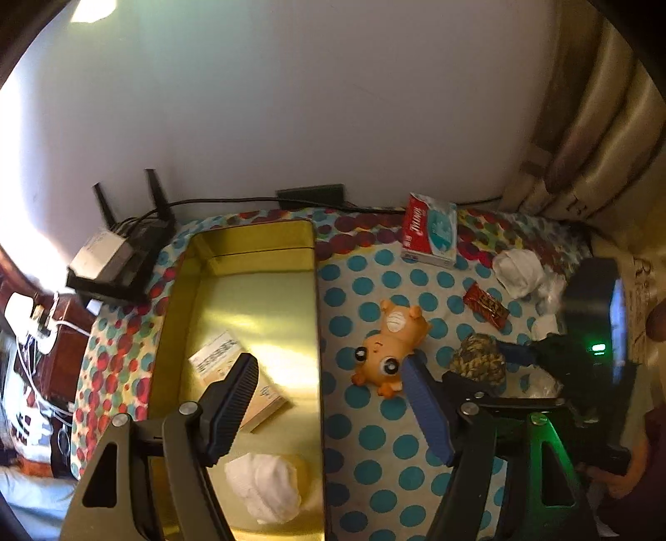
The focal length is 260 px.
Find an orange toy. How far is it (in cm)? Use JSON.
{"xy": [382, 352], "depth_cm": 19.8}
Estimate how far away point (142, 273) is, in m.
0.288
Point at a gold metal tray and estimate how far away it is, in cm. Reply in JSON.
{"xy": [248, 280], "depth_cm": 29.4}
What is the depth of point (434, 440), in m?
0.069
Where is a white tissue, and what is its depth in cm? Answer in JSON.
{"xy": [262, 480], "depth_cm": 14.0}
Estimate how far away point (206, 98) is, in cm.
22.2
